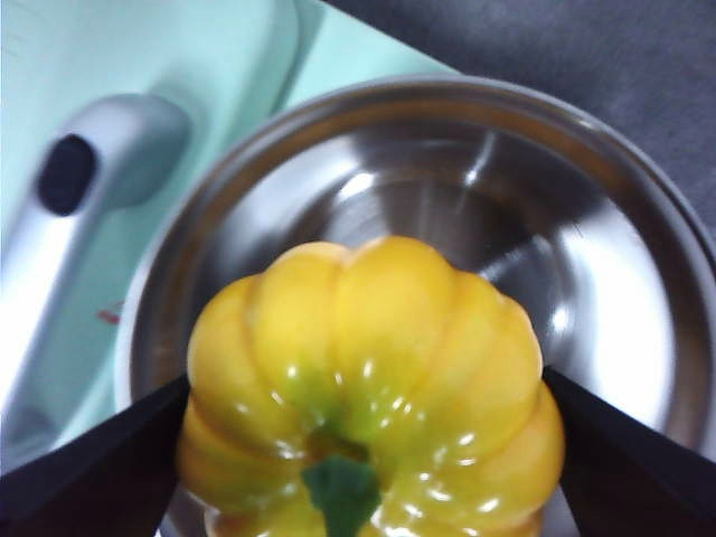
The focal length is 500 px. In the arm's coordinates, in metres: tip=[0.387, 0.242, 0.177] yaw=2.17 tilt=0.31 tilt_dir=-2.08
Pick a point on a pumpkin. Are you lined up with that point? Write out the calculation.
Pumpkin: pixel (369, 369)
Where the gripper would land: (371, 388)
Offset right in the picture ~ 0.004 m
Offset up in the picture ~ 0.015 m
Picture right, in the arm's axes = (cos(yaw), sin(yaw)) = (cos(2.17), sin(2.17)) = (-0.564, 0.826)
Picture up, in the arm's axes = (-sin(yaw), cos(yaw)) = (-0.826, -0.564)
Move = offset right * picture right + offset up * picture up = 0.004 * (-0.564, 0.826) + 0.015 * (-0.826, -0.564) = (-0.015, -0.005) m
Goal = tip + move = (0.387, 0.242) + (-0.015, -0.005) = (0.372, 0.237) m
Length of the move = sqrt((-0.015)**2 + (-0.005)**2) = 0.016 m
Lined up (within 0.02 m)? 0.016 < 0.02, so yes
